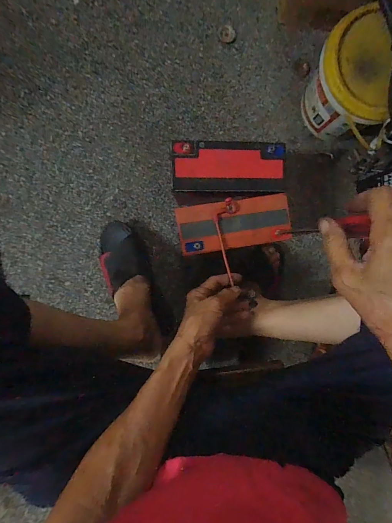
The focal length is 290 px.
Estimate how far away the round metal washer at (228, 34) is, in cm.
59.2
